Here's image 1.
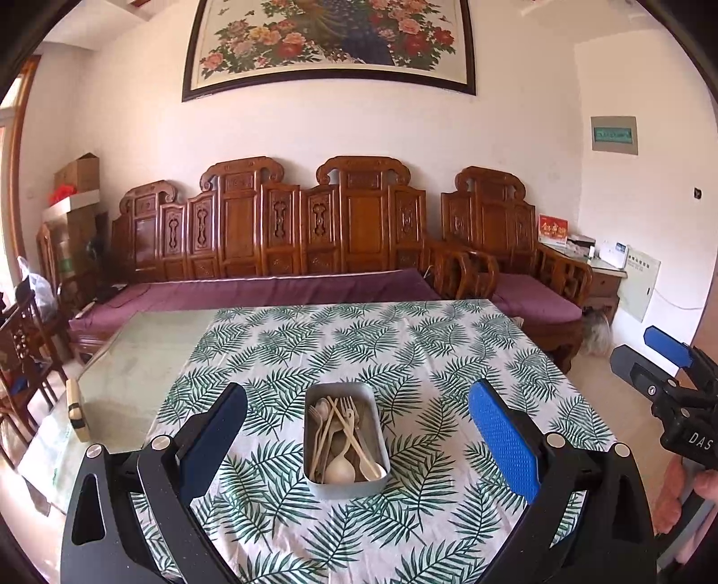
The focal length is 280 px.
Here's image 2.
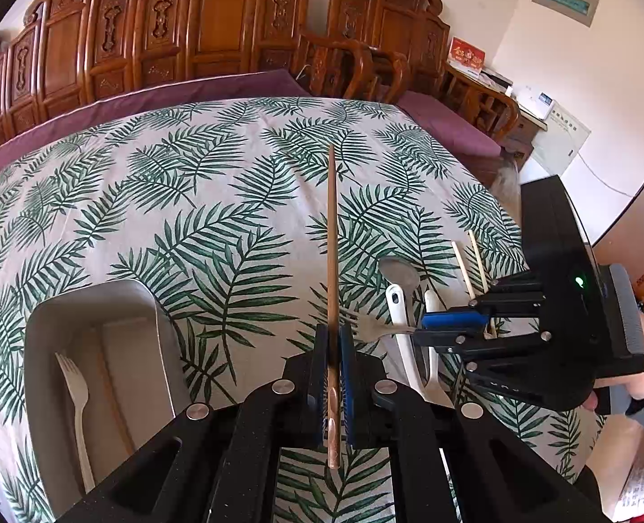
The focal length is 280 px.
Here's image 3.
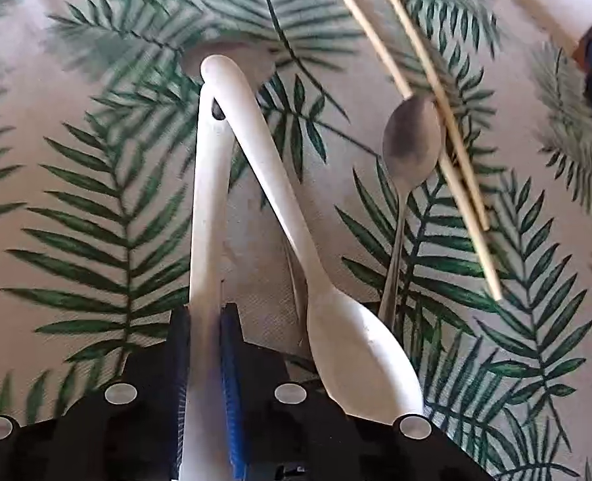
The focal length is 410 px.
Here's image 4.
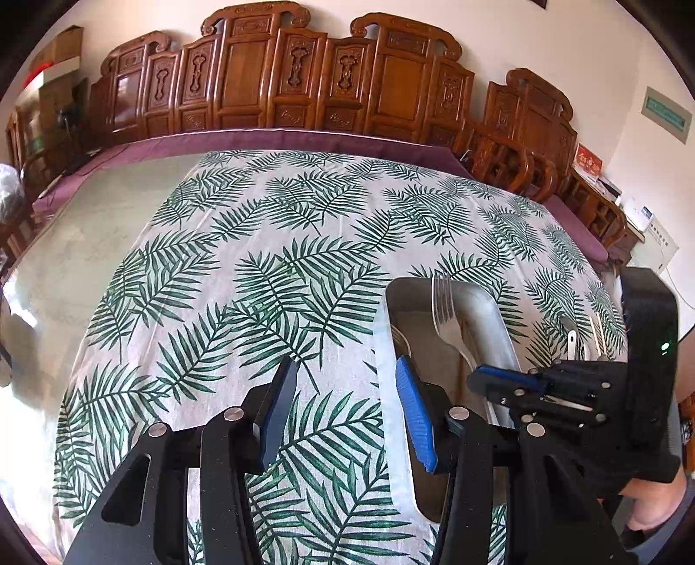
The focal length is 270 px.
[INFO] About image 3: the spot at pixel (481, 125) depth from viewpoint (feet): 0.7
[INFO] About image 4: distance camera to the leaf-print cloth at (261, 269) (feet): 1.0
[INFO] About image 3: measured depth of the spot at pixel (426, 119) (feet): 0.6
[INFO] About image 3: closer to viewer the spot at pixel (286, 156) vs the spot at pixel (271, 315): spot at pixel (271, 315)
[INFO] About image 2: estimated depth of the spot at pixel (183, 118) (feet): 1.3
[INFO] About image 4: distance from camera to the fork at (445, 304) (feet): 0.8
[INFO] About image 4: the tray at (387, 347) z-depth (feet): 0.7
